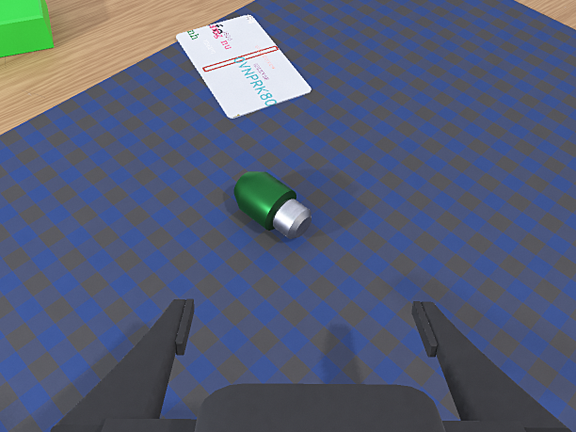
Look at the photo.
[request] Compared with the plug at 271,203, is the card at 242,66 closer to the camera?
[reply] no
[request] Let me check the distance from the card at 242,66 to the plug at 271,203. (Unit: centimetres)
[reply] Around 12 cm, point to point.
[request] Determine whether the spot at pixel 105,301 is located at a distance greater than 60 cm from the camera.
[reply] no
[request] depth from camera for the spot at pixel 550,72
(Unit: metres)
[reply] Around 0.34 m.
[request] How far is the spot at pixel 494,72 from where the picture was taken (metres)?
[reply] Estimated at 0.34 m.
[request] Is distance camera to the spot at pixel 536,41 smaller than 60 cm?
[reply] yes
